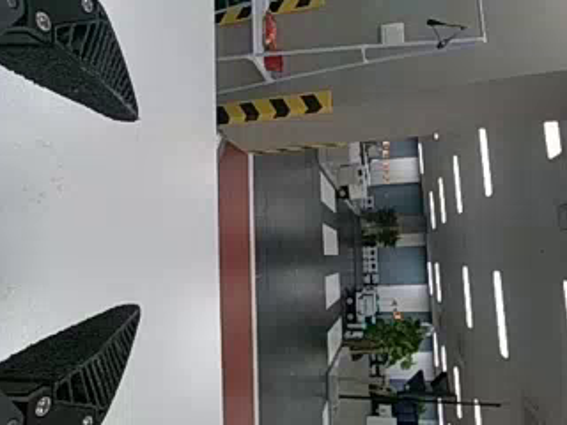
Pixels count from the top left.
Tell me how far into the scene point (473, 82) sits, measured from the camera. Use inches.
78.1 in
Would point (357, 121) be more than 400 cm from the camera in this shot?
no
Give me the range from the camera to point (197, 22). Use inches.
21.6 in
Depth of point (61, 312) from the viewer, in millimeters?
296 mm
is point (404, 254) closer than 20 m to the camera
yes
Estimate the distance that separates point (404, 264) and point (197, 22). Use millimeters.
8331 mm
